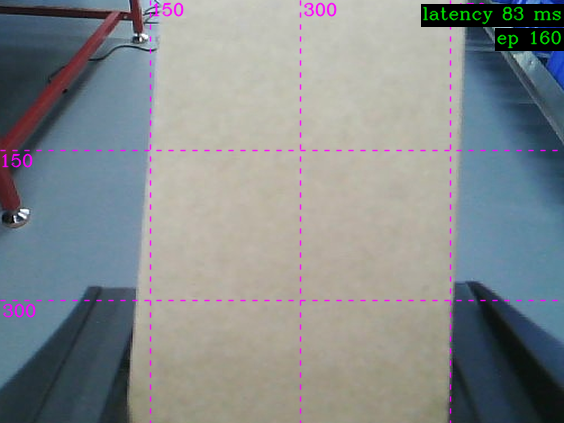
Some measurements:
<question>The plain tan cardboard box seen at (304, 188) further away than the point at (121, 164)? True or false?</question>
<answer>False</answer>
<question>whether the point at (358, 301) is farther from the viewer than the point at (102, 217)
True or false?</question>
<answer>False</answer>
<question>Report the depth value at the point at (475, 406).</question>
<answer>It's roughly 8 cm from the lens.</answer>
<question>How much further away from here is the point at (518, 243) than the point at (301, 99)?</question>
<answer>161 cm behind.</answer>
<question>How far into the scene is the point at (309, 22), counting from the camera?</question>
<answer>It's roughly 8 cm from the lens.</answer>
